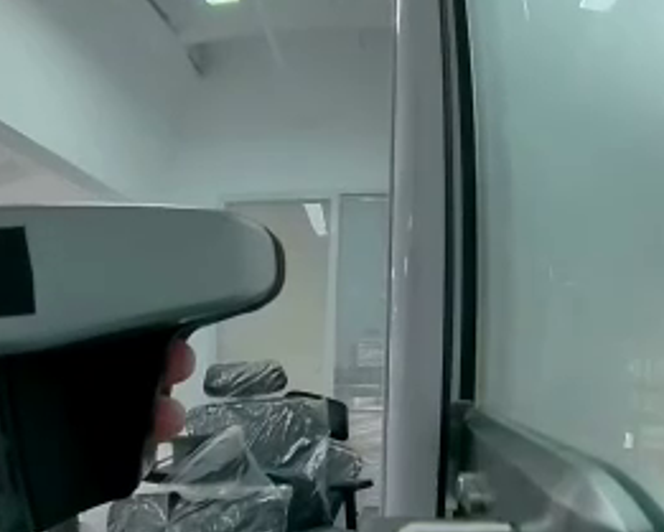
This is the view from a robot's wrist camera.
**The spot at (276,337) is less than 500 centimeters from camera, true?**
Yes.

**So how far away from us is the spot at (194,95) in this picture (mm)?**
Roughly 3772 millimeters.

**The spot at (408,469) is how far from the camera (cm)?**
Approximately 23.3 centimeters.

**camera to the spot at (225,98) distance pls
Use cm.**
373.0 centimeters.

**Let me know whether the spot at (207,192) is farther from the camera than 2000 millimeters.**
Yes.

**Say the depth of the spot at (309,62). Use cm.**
That's 366.6 centimeters.

